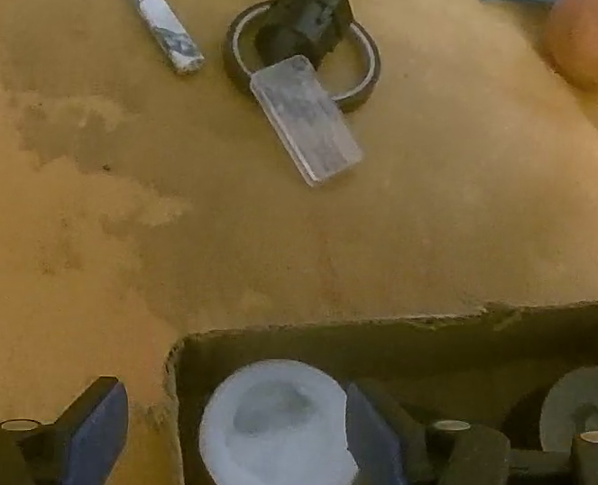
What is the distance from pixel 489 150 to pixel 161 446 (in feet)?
0.807

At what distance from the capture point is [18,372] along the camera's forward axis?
0.261 metres

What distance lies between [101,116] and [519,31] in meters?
0.294

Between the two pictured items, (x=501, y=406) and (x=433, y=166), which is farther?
(x=433, y=166)

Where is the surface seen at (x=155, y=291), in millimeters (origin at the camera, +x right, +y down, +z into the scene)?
(-64, 22, 293)

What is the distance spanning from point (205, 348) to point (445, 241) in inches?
6.76

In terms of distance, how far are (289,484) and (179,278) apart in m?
0.123

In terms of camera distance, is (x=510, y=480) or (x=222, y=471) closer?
(x=510, y=480)

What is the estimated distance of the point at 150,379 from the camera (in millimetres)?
274

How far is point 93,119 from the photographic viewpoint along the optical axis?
327mm

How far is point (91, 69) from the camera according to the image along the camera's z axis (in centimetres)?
34.1

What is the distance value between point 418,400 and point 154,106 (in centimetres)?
19.7

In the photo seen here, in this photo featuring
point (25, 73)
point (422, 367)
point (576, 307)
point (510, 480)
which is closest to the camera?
point (510, 480)

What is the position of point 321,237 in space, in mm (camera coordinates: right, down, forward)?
(11, -2, 326)

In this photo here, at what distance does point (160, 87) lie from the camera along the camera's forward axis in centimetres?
34.5

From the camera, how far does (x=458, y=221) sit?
13.80 inches

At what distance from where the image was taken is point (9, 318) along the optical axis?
0.887ft

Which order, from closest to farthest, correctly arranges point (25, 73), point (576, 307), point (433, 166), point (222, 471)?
point (222, 471) < point (576, 307) < point (25, 73) < point (433, 166)

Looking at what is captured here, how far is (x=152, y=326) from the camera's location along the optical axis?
0.935 feet

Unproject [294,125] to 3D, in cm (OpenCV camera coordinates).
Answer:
(-0.2, -5.9, 33.6)

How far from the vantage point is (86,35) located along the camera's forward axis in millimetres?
351

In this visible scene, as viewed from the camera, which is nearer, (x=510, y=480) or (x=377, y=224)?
(x=510, y=480)

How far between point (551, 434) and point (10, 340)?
23.1 cm
